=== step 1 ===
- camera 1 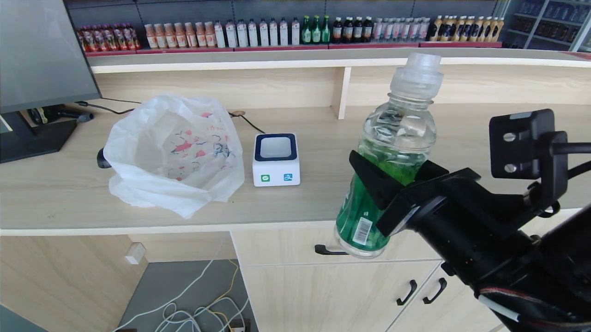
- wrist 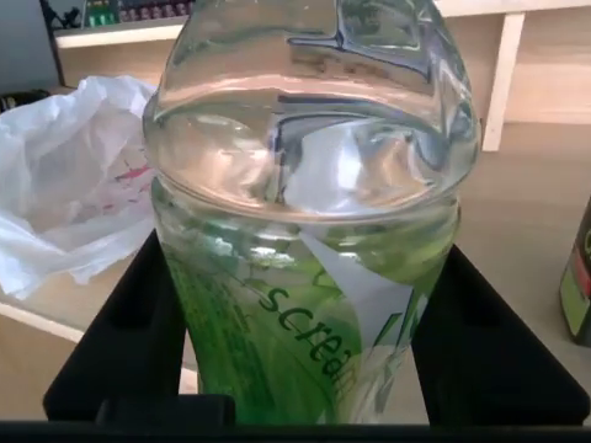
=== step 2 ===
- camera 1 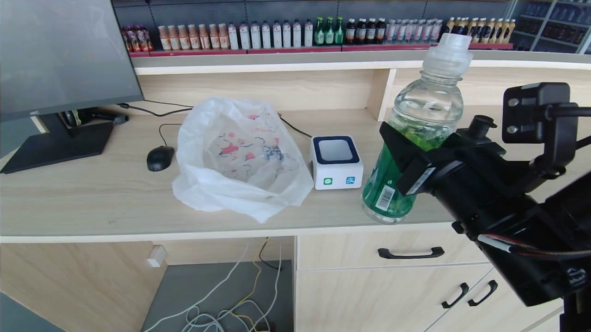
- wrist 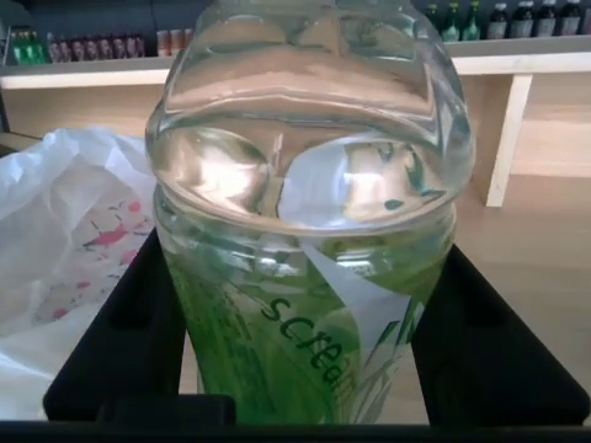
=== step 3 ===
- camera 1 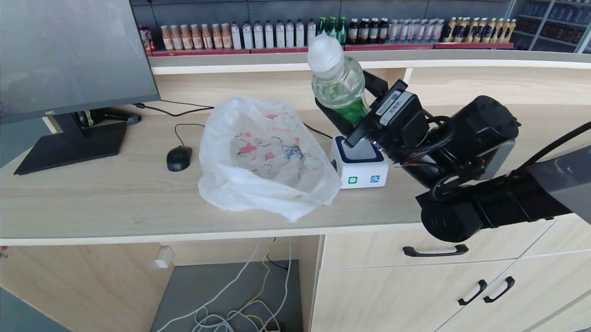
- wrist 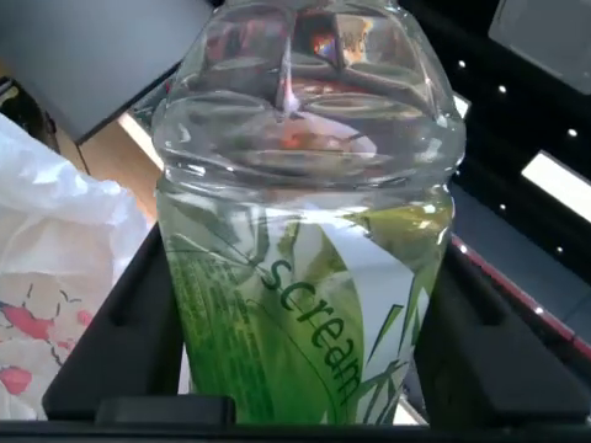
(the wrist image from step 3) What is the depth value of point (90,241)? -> 32.1 cm
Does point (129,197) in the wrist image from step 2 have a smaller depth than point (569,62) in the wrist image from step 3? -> yes
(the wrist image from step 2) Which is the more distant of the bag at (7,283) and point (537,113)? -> point (537,113)
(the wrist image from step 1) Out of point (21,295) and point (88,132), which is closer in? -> point (21,295)
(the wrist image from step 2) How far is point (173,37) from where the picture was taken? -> 182.7 cm
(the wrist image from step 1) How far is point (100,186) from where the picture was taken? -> 54.4 cm
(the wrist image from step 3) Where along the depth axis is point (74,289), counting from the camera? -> 37.4 cm
